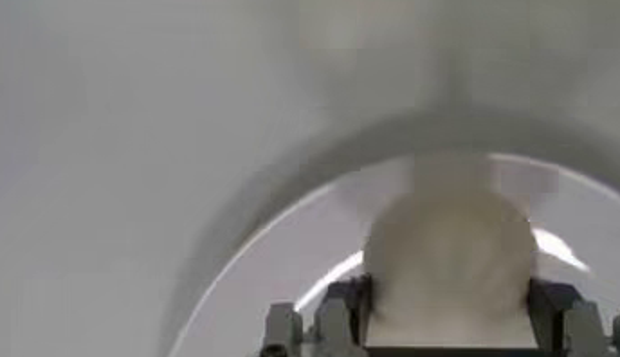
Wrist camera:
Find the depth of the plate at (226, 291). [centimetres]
30.7

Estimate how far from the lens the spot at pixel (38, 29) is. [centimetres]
33.6

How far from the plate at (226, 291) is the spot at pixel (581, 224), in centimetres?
18.4

